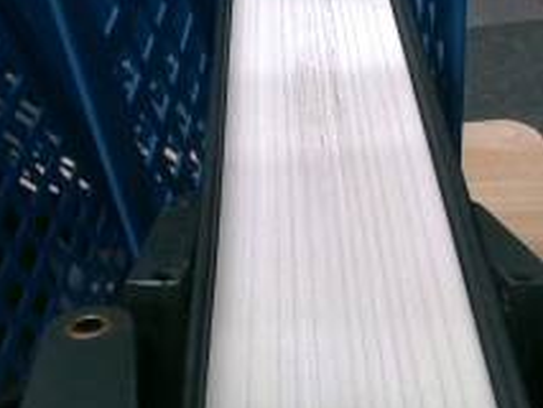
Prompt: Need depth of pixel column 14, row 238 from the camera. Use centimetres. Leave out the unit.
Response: 22.5

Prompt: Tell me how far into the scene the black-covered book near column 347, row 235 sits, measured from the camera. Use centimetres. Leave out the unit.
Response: 8.3

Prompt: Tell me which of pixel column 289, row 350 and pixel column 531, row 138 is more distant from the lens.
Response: pixel column 531, row 138

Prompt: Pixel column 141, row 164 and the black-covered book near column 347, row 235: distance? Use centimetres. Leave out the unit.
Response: 8.4

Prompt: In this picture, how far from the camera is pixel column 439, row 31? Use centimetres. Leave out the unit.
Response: 11.4

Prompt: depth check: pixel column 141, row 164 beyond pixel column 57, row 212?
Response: No

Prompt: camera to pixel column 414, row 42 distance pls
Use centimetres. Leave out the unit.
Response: 11.4

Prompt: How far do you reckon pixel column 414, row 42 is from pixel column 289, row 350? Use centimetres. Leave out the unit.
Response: 7.2

